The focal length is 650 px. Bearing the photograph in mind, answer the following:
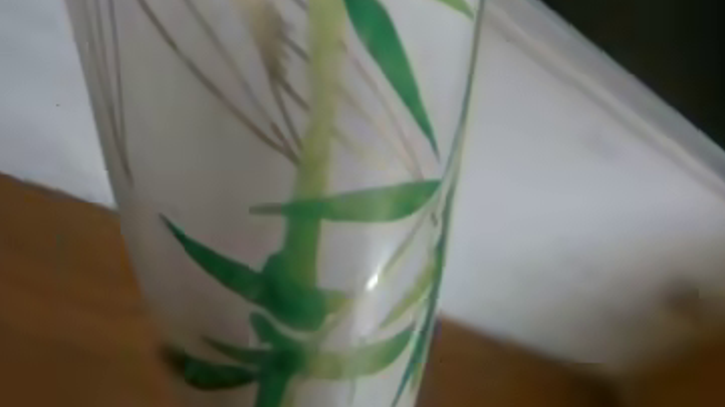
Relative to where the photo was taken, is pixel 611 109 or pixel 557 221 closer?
pixel 611 109

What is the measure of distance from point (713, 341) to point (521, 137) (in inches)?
24.22

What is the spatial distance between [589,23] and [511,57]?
87mm

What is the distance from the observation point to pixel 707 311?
3.071ft

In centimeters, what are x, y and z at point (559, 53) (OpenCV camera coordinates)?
(16.4, -12.7, 56.3)

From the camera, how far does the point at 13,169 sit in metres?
0.57

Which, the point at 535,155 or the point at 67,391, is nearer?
the point at 67,391

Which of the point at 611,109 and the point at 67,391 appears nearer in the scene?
the point at 67,391

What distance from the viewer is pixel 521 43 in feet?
1.80

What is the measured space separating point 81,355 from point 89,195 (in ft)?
0.54

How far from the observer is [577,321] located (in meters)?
0.91

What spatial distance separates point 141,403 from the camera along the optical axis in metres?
0.53

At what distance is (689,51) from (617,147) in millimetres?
107

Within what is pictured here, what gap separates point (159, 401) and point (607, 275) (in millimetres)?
562

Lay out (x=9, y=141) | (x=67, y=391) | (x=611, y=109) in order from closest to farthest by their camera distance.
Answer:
(x=67, y=391)
(x=9, y=141)
(x=611, y=109)

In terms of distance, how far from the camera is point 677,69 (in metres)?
0.64

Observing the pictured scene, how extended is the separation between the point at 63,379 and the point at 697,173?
2.118 feet

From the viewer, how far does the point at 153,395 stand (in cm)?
54.4

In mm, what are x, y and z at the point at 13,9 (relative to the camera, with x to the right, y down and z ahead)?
(-257, -143, 461)

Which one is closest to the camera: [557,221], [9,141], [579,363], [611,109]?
[9,141]

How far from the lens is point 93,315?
1.800 ft

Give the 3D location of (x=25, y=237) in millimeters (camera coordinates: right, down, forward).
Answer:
(-293, 30, 544)

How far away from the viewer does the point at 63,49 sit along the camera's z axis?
19.30 inches
